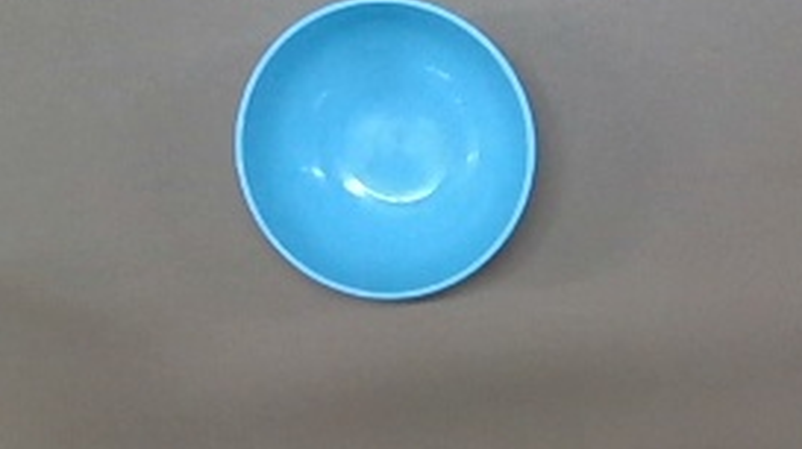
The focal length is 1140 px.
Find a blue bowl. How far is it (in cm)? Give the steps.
Pixel: (386, 124)
Opposite edges: (236, 148), (536, 148)
Apparent size = 536 - 236 = 300 px
Actual size: about 13.6 cm
Depth = focal length * actual size / apparent size = 1140 * 13.6 / 300 = 51.7 cm
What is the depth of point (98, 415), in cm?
59.4
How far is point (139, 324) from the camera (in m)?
0.58
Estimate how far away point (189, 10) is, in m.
0.55
